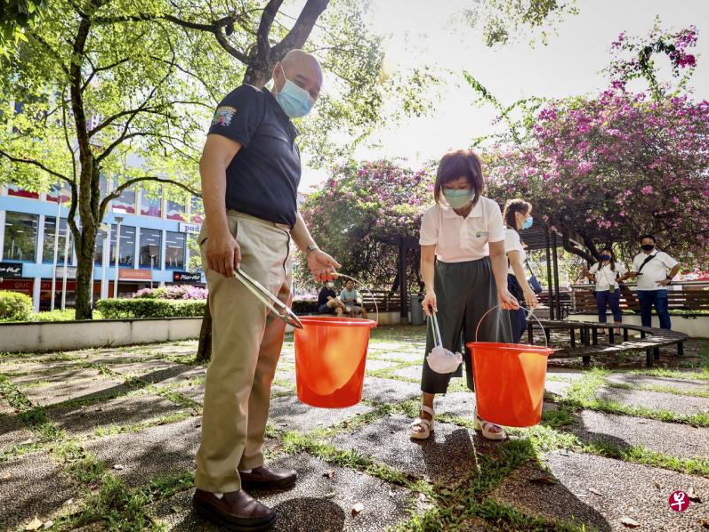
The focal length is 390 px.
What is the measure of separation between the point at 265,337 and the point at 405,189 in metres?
14.7

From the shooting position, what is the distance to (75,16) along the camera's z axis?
26.1 feet

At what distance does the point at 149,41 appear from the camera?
9.52 metres

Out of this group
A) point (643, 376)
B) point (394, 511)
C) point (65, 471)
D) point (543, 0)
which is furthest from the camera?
point (543, 0)

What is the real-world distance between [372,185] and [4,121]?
11550 millimetres

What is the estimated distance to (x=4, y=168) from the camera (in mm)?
11567

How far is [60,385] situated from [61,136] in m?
11.5

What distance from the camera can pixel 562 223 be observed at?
11.4 metres

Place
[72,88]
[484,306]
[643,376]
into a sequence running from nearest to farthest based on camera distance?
[484,306] → [643,376] → [72,88]

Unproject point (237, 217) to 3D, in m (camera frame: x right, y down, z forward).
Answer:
(-0.50, -0.21, 1.67)

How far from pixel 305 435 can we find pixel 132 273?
3221cm

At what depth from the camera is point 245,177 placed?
1.71m

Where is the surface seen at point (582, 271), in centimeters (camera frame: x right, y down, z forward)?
(1362, 35, 2344)

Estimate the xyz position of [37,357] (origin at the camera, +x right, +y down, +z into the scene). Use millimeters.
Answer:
(-4925, 1418, 6084)

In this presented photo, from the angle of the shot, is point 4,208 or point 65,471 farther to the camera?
point 4,208

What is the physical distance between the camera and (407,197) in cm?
1561

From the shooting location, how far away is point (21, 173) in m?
11.9

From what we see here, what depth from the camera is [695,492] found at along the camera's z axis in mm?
1730

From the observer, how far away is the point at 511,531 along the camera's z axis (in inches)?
57.5

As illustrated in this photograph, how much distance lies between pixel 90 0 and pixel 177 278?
1112 inches

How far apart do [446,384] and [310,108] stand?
1.87 metres

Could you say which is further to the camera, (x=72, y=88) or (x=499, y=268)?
(x=72, y=88)

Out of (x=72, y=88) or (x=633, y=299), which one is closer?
(x=72, y=88)
